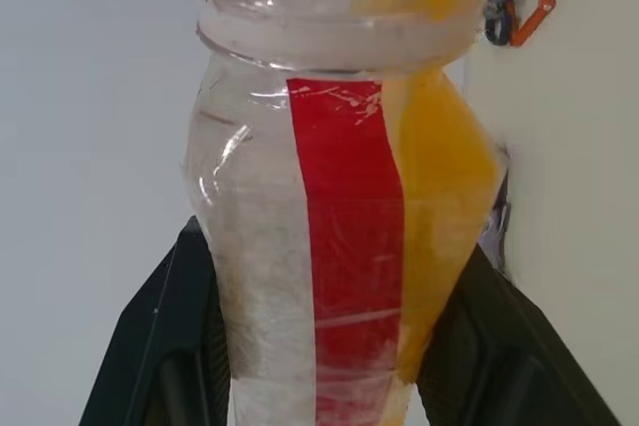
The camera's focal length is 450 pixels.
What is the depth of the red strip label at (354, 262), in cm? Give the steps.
Real span ≈ 1.2 cm
Opposite edges: (312, 266), (401, 259)
Apparent span = √((401 - 312)² + (266 - 259)²) = 89 px
Depth = focal length · real span / apparent span = 450 · 1.2 / 89 = 6.1 cm
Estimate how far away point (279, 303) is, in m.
0.066
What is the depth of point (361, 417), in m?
0.075
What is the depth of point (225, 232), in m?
0.063
